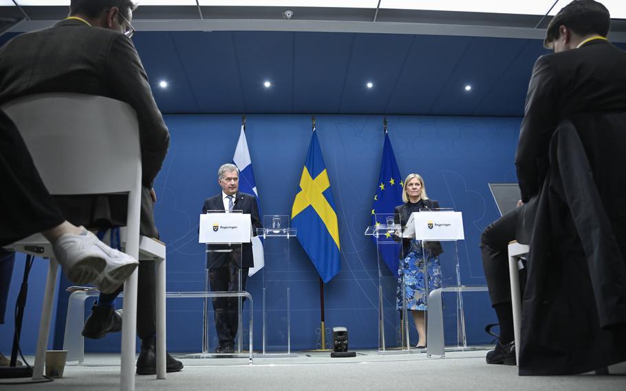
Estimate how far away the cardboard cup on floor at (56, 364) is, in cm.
185.5
